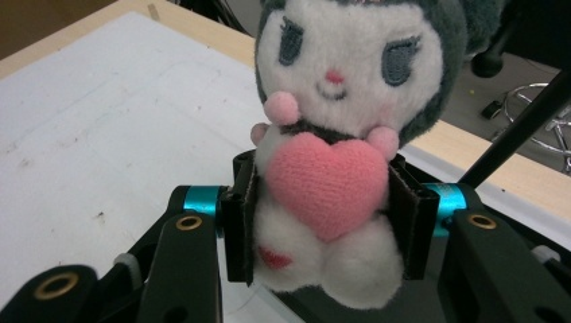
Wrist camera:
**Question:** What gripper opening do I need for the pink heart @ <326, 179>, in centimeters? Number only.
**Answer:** 3

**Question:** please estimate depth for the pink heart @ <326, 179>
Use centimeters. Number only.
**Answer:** 7

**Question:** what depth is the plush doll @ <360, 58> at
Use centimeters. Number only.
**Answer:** 7

